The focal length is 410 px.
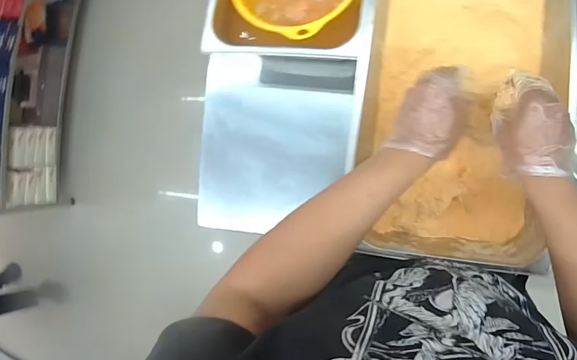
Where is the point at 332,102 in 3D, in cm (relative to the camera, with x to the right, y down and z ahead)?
(7.9, -14.1, 74.2)

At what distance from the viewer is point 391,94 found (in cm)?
67.1

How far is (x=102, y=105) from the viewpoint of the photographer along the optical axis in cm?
189.8

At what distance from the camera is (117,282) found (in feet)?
6.62

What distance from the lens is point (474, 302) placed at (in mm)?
344

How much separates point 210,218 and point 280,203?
0.480 feet

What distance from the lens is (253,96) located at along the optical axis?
0.75 m

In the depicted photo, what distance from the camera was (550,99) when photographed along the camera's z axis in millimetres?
388

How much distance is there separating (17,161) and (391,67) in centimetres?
171.7

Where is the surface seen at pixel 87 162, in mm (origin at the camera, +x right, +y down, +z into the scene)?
(-1029, -87, 1924)

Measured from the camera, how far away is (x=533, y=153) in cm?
39.5

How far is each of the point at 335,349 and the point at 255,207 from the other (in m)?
0.49

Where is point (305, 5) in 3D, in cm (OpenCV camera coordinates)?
(2.3, -28.8, 63.9)

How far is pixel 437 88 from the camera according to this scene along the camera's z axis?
1.458 ft

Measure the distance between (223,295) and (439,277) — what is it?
232 millimetres

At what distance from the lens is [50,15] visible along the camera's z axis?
1787 millimetres

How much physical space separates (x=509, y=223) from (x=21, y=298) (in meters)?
2.67
